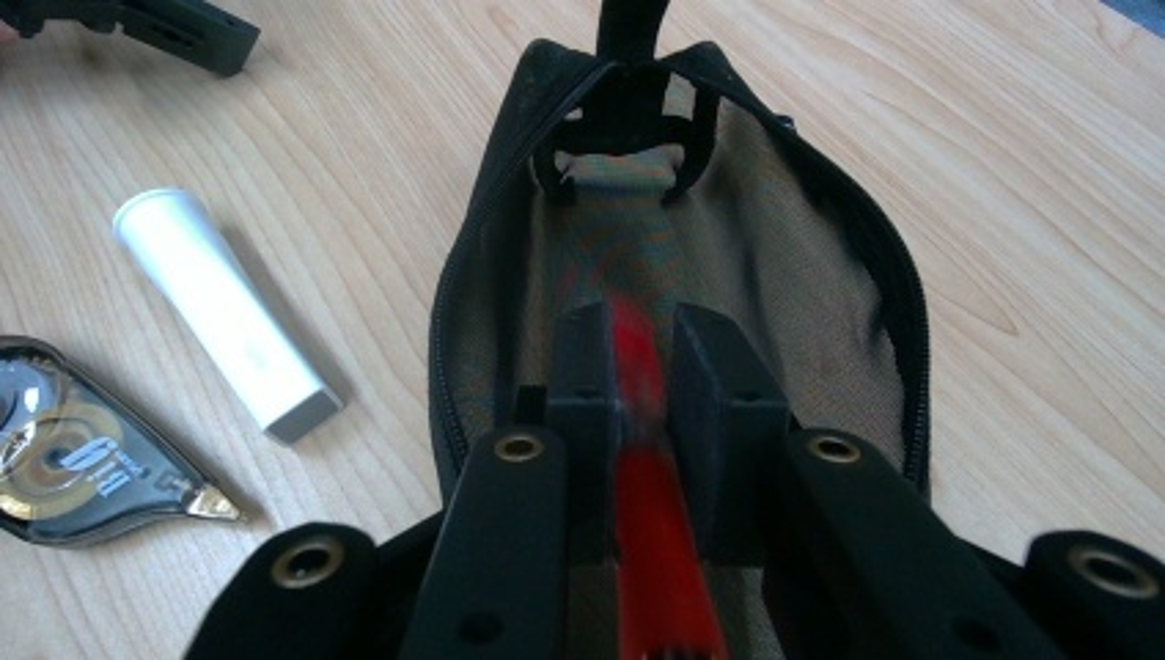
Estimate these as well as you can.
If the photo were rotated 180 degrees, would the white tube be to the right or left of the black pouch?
right
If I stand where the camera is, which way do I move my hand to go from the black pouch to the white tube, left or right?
left
